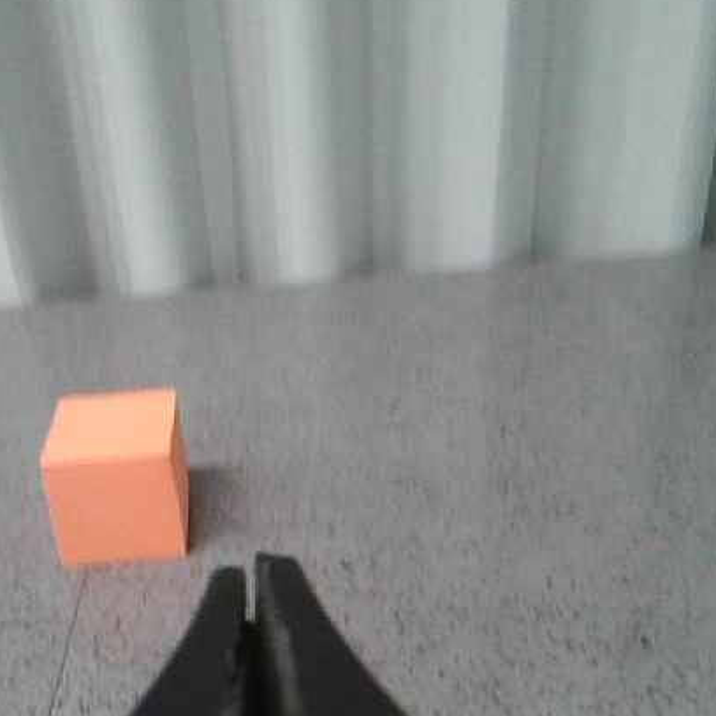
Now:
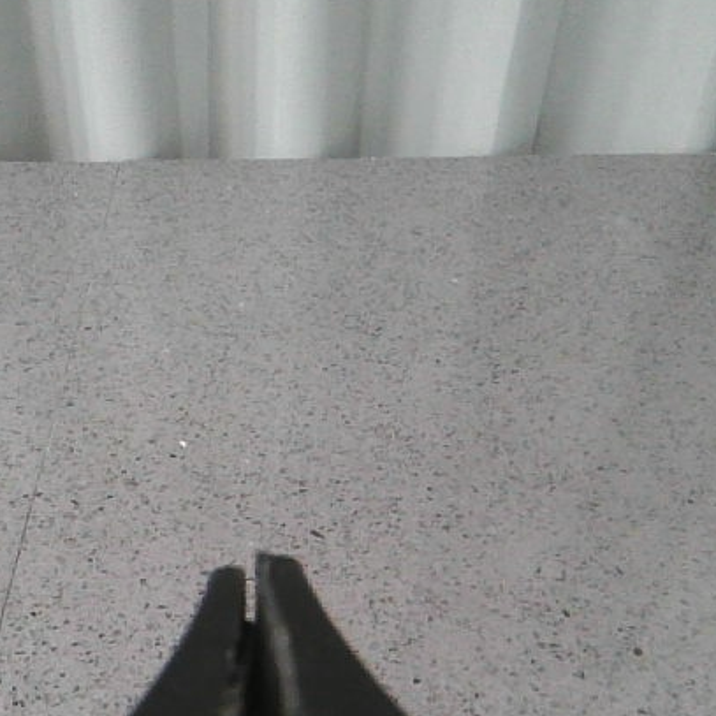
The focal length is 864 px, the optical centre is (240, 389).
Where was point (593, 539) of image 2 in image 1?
[599, 559]
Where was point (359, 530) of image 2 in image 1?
[383, 562]
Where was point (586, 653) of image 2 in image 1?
[597, 651]
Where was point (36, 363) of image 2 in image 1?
hidden
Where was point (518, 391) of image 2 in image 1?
[523, 445]
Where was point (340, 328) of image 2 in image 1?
[359, 404]
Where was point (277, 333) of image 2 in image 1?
[302, 411]
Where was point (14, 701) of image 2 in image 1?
[79, 710]
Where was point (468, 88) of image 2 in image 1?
[463, 206]
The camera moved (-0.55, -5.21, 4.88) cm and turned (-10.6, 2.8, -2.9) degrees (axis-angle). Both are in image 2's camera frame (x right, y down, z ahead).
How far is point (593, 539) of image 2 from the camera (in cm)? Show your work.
In image 1: (599, 559)
Lens distortion: small
With the camera's turn undone = (599, 559) rotated by (10.6, -2.8, 2.9) degrees = (539, 412)
Disparity in y = 412 - 539 = -127 px
Pixels from centre = 412 - 389 = 23 px
Depth = (focal length * move down - pixels from centre * move ahead) / disparity = (864 * (-5.21) - 23 * 4.88) / (-127) = (-4501.44 - 112.24) / (-127) = -4613.68 / (-127) = 36.3 cm
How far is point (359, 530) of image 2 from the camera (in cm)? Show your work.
In image 1: (383, 562)
Lens distortion: small
With the camera's turn undone = (383, 562) rotated by (10.6, -2.8, 2.9) degrees = (333, 405)
Disparity in y = 405 - 530 = -125 px
Pixels from centre = 405 - 389 = 16 px
Depth = (focal length * move down - pixels from centre * move ahead) / disparity = (864 * (-5.21) - 16 * 4.88) / (-125) = (-4501.44 - 78.08) / (-125) = -4579.52 / (-125) = 36.6 cm
